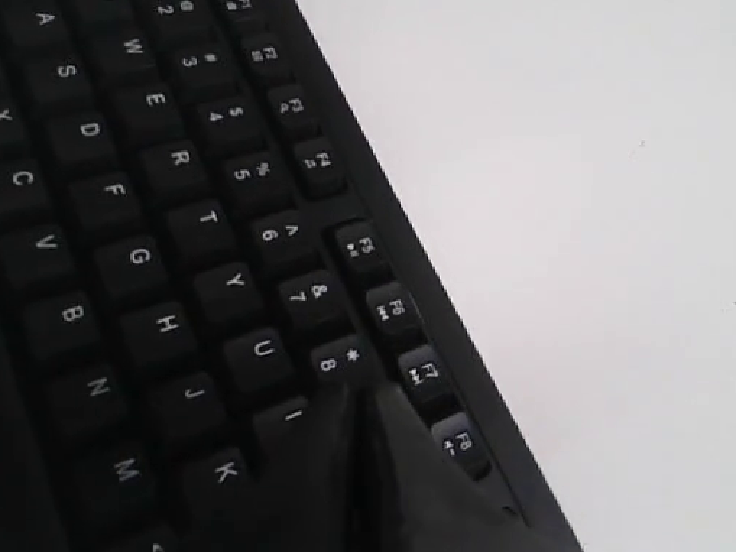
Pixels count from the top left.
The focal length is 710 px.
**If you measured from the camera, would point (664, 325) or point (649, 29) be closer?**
point (664, 325)

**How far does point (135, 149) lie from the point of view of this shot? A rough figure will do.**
7 in

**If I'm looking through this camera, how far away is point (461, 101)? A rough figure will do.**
10 in

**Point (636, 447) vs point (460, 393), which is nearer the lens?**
point (460, 393)

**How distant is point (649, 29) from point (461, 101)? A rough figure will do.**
4 in

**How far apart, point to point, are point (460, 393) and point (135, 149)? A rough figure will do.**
4 in

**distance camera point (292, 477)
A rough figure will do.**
3 in

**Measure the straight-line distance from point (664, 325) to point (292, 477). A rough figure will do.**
8 in

